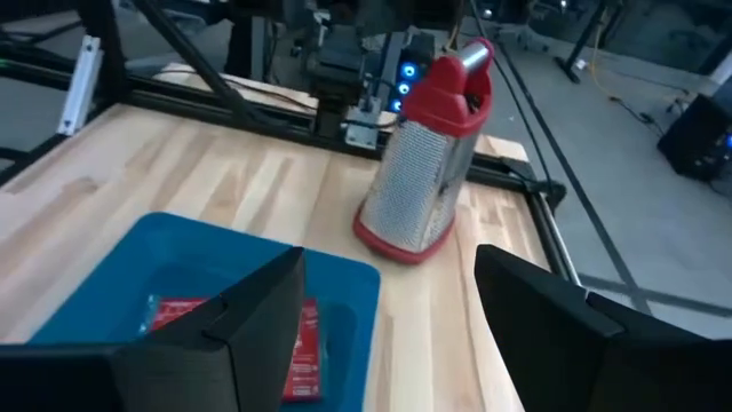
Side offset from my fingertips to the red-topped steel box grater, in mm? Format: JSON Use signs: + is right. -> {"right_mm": 55}
